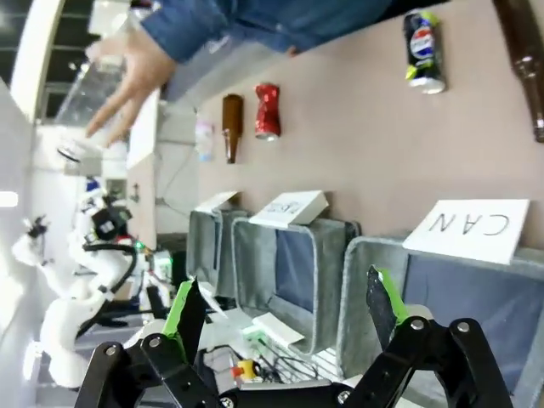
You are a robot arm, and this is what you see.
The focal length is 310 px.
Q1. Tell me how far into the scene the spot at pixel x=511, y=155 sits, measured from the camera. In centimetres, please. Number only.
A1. 29.1

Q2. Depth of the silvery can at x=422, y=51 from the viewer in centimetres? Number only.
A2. 33.9

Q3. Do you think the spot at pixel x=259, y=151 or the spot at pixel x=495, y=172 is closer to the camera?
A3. spot at pixel x=495, y=172

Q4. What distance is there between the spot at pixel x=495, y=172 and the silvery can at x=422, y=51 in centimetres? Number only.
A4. 18.2

